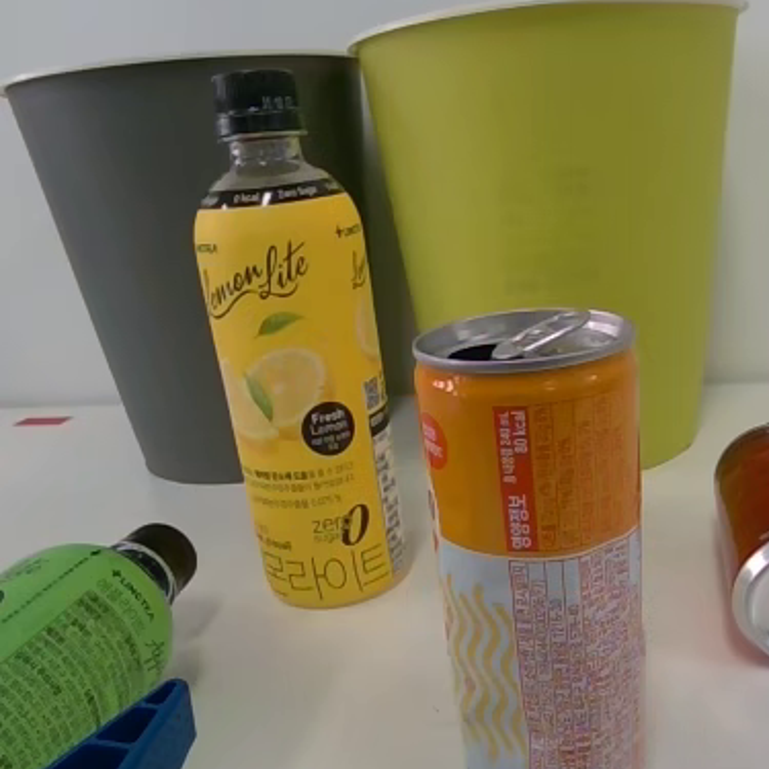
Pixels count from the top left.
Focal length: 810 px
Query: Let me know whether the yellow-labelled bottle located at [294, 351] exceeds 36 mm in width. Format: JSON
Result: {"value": true}
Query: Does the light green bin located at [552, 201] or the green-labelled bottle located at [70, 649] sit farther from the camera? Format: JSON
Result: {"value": "light green bin"}
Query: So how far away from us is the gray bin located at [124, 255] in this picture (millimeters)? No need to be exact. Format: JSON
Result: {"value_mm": 418}
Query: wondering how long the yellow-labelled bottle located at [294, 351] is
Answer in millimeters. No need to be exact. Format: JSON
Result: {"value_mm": 205}
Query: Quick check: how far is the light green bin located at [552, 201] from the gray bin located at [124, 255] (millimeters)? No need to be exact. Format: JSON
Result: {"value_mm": 225}
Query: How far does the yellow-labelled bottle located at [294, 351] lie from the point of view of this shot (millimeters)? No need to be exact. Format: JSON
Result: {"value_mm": 295}
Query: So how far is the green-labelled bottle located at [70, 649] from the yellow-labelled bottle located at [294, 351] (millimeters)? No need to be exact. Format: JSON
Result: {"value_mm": 124}
